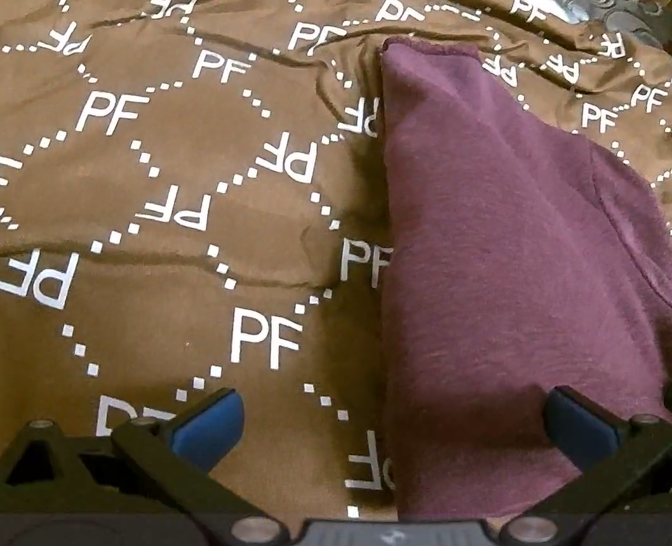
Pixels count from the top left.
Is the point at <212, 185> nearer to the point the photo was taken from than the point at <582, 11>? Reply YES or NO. YES
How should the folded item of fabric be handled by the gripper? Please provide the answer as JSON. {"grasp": "pinch a folded edge", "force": "gentle", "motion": "lift slowly to keep the folds in place", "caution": "avoid catching the fabric underneath"}
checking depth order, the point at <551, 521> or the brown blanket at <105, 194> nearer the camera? the point at <551, 521>
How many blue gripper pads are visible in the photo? Two pads
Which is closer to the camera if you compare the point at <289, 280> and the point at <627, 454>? the point at <627, 454>
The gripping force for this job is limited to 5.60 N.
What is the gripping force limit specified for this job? The gripping force limit is 5.60 N.
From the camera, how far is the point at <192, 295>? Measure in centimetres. 18.8 cm
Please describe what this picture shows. A folded maroon garment lies on brown fabric printed with white letters and dotted lines, with a dark two-fingered gripper in the foreground.
